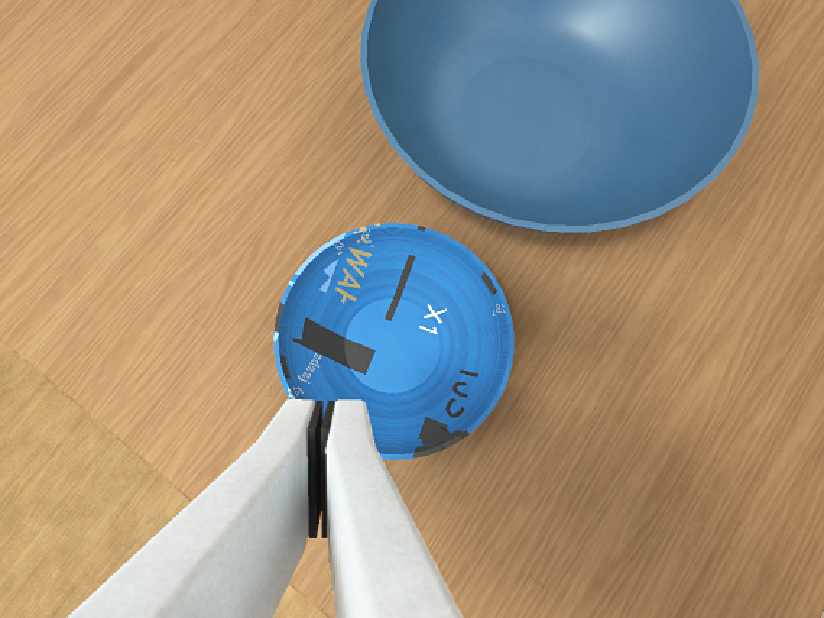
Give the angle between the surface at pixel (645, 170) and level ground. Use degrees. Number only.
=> 45
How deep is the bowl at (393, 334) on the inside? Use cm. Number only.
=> 2.7
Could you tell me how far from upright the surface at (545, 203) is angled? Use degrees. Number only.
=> 53
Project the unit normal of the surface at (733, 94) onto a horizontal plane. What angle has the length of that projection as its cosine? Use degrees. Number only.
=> 23
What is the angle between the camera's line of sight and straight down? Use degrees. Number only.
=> 14
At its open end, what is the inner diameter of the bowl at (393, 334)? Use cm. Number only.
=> 10.3
